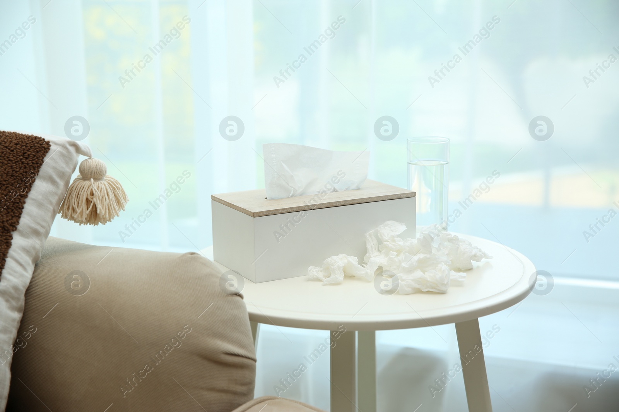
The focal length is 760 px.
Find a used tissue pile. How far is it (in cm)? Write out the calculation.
Pixel: (405, 259)
Edge pixels: (308, 268), (491, 256)
Span in pixels = √((491 - 308)² + (268 - 256)²) = 183 px
Real span ≈ 23.2 cm
Distance from the camera = focal length · real span / span in pixels = 760 · 23.2 / 183 = 96.3 cm
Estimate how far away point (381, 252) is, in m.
0.985
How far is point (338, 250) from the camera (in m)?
0.996
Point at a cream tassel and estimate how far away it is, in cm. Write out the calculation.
Pixel: (93, 195)
Edge pixels: (80, 223), (106, 167)
Span in pixels = √((106 - 80)² + (223 - 167)²) = 62 px
Real span ≈ 7.0 cm
Distance from the camera = focal length · real span / span in pixels = 760 · 7.0 / 62 = 85.8 cm
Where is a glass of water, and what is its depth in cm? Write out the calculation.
Pixel: (430, 178)
Edge pixels: (426, 136), (432, 223)
Span in pixels = √((432 - 426)² + (223 - 136)²) = 87 px
Real span ≈ 12.4 cm
Distance from the camera = focal length · real span / span in pixels = 760 · 12.4 / 87 = 108.3 cm
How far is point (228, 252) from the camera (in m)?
1.006
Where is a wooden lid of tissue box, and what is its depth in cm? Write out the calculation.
Pixel: (309, 201)
Edge pixels: (212, 199), (413, 192)
Span in pixels = √((413 - 212)² + (199 - 192)²) = 201 px
Real span ≈ 26.3 cm
Distance from the camera = focal length · real span / span in pixels = 760 · 26.3 / 201 = 99.4 cm
